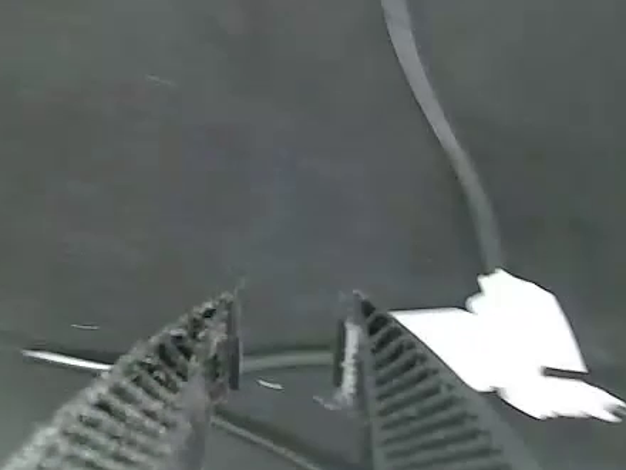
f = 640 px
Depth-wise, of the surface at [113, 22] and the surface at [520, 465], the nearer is the surface at [520, 465].
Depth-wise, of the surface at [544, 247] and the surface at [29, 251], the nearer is the surface at [29, 251].
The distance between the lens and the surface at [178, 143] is 26.4 centimetres.
